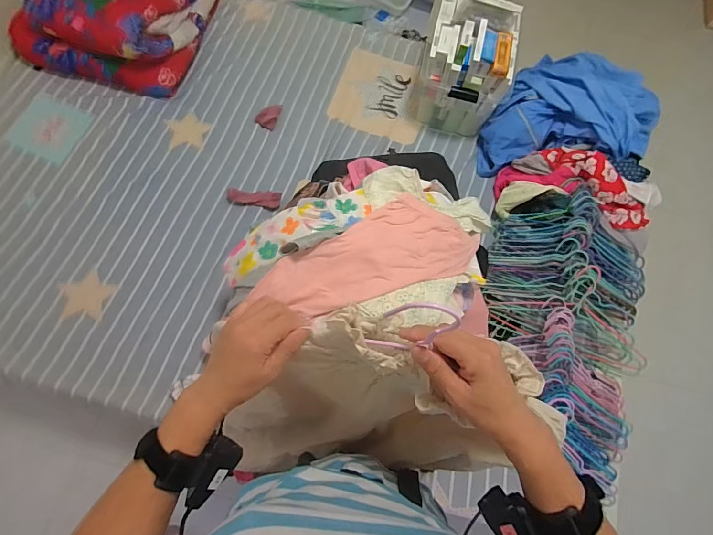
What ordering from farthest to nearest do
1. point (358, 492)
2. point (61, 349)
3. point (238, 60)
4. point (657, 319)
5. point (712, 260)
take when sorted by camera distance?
point (657, 319) > point (712, 260) > point (238, 60) > point (61, 349) > point (358, 492)

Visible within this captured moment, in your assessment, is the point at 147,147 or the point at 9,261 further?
the point at 147,147

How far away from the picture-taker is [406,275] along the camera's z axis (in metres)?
0.710

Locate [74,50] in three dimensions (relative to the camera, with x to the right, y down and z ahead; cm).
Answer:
(-93.6, -72.1, 127.4)

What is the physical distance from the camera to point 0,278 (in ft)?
3.571

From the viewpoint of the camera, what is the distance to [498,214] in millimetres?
1224

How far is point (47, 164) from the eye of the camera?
1226mm

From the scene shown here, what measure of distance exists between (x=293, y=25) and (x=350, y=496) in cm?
162.3

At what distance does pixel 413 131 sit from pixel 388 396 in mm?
1066

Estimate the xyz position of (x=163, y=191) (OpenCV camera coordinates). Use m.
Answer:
(-0.617, -0.243, 1.222)

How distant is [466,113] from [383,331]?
42.68 inches

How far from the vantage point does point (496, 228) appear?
1216mm

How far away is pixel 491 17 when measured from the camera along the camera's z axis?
110.0 centimetres

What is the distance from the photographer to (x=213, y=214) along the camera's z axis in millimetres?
1194

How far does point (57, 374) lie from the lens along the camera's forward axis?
3.288 ft

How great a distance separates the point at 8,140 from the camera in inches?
48.97

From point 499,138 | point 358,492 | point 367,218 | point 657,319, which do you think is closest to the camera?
point 358,492

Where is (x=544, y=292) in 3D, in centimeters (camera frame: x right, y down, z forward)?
(53.5, 7.2, 109.2)

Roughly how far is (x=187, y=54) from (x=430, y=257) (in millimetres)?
1226

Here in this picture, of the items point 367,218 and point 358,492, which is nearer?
point 358,492

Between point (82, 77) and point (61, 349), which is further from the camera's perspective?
point (82, 77)

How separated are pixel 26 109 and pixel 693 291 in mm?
2656

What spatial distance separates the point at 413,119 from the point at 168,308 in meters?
1.017
